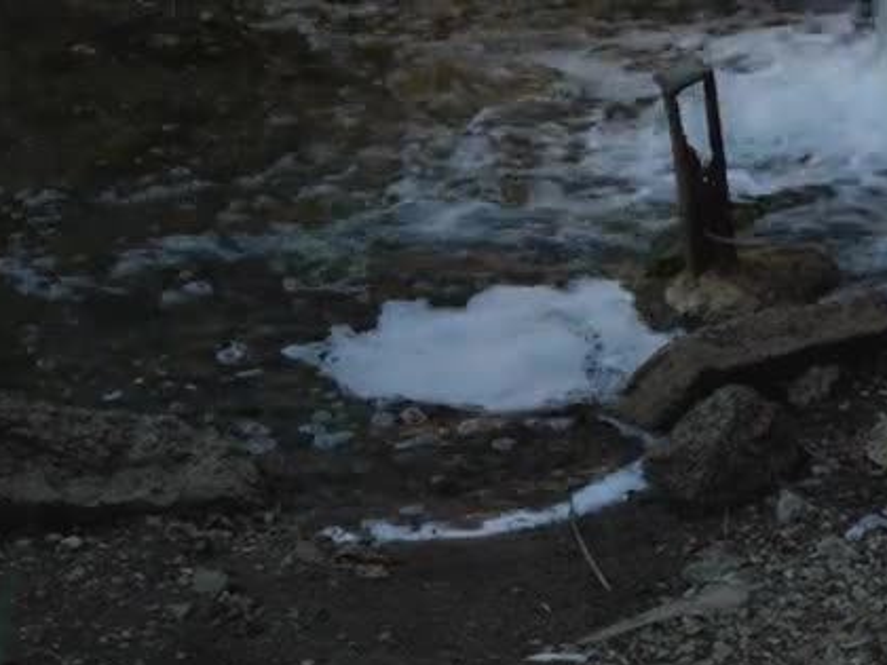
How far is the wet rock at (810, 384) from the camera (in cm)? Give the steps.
Edge pixels: (791, 404), (839, 366)
Actual span ≈ 18.3 cm
Span in pixels = √((839 - 791)² + (404 - 366)²) = 61 px
Focal length ≈ 1720 px
Distance from the camera = focal length × actual span / span in pixels = 1720 × 18.3 / 61 = 516.0 cm
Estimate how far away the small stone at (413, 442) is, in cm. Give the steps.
Edge pixels: (394, 447), (438, 437)
Actual span ≈ 14.3 cm
Span in pixels = √((438 - 394)² + (447 - 437)²) = 45 px
Distance from the camera = focal length × actual span / span in pixels = 1720 × 14.3 / 45 = 546.6 cm
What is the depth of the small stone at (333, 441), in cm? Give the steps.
Edge pixels: (312, 441), (352, 437)
Actual span ≈ 12.8 cm
Span in pixels = √((352 - 312)² + (441 - 437)²) = 40 px
Distance from the camera = focal length × actual span / span in pixels = 1720 × 12.8 / 40 = 550.4 cm
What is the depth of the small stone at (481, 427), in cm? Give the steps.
Edge pixels: (455, 430), (506, 420)
Actual span ≈ 16.6 cm
Span in pixels = √((506 - 455)² + (430 - 420)²) = 52 px
Distance from the camera = focal length × actual span / span in pixels = 1720 × 16.6 / 52 = 549.1 cm
